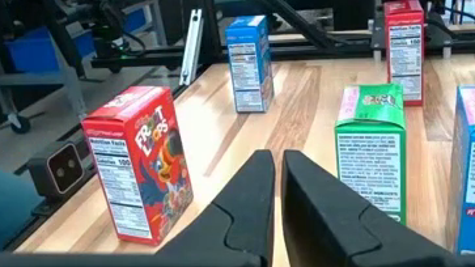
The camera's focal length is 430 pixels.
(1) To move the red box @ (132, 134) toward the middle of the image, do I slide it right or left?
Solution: right
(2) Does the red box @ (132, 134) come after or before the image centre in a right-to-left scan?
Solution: after
